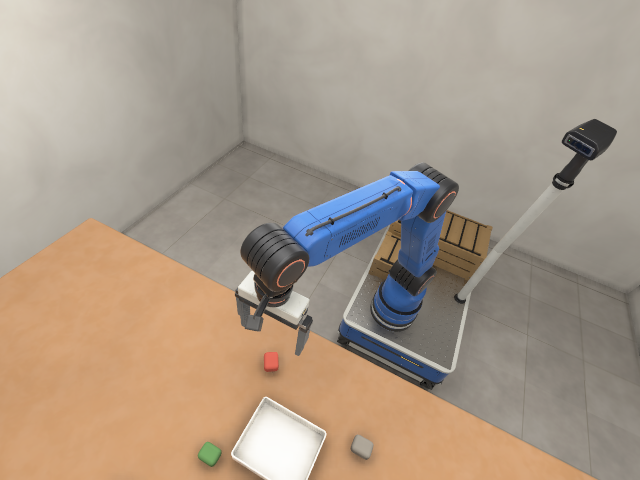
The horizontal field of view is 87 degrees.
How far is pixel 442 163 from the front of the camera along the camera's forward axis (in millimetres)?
2249

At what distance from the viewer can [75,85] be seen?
1494mm

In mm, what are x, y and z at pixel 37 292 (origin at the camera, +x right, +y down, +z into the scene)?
(-753, 140, 902)

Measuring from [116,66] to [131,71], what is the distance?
3.43 inches

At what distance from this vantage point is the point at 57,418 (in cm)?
71.8

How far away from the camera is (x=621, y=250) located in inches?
82.43

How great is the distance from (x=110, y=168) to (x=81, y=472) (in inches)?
62.34

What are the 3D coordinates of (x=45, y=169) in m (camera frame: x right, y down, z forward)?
(-1.236, -0.317, 1.524)

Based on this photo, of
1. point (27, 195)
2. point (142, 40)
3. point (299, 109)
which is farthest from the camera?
point (299, 109)

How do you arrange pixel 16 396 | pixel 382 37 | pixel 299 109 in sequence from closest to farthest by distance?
1. pixel 16 396
2. pixel 382 37
3. pixel 299 109

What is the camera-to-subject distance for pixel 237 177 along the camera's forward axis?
257.0cm

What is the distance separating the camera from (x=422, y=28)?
1.816 metres

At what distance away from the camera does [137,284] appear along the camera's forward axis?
3.134ft

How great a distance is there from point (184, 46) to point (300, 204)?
1.181 metres

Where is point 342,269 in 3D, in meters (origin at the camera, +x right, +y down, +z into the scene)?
(0.140, 0.183, 2.101)

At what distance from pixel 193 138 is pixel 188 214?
21.04 inches

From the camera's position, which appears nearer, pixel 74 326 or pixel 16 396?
pixel 16 396

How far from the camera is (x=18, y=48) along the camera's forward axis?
1260 millimetres

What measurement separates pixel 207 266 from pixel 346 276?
2.724 feet

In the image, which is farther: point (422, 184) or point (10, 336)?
point (10, 336)

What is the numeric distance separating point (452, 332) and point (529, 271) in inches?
42.56

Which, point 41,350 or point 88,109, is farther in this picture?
point 88,109

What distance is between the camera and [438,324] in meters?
1.607
